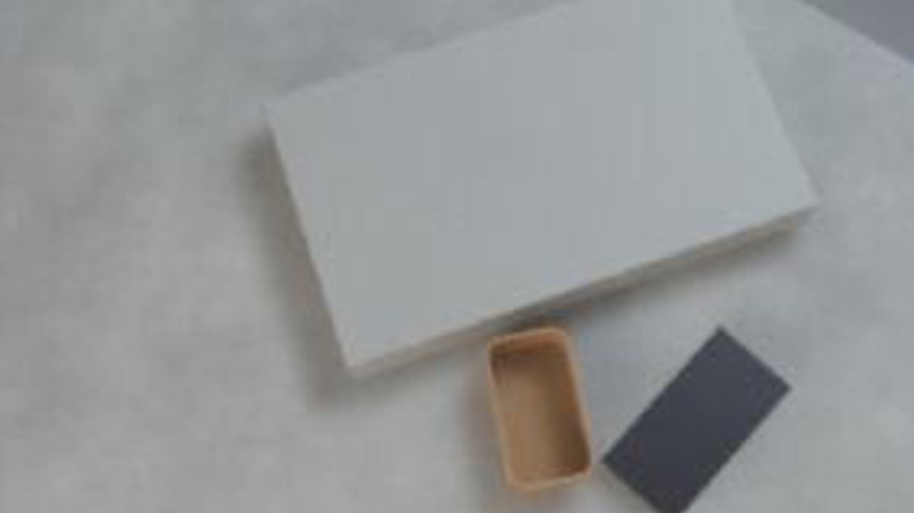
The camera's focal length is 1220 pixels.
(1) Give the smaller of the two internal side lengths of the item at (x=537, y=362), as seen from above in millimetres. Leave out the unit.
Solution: 37
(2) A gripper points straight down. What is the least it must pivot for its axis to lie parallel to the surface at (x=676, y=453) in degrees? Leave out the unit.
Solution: 90
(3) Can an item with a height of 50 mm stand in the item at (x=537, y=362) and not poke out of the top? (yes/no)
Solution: no
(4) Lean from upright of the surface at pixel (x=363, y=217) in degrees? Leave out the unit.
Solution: 90
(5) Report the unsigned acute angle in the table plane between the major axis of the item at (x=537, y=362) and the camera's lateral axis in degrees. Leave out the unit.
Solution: 79
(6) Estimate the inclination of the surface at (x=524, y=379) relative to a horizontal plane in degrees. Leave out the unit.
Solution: 0
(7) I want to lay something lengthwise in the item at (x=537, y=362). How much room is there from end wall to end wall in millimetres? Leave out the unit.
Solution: 68
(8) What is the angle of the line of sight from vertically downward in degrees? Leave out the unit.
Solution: 15
